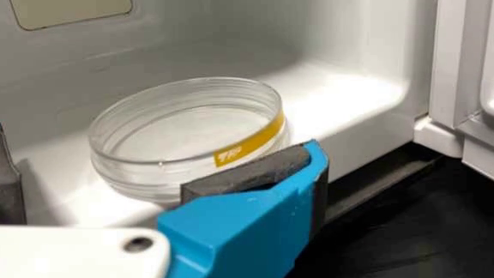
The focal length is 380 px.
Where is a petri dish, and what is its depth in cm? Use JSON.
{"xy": [175, 133], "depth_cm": 20.7}
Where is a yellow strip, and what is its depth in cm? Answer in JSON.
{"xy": [237, 150], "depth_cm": 15.4}
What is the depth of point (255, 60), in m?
0.333
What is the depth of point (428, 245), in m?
0.214
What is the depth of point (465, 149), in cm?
21.6
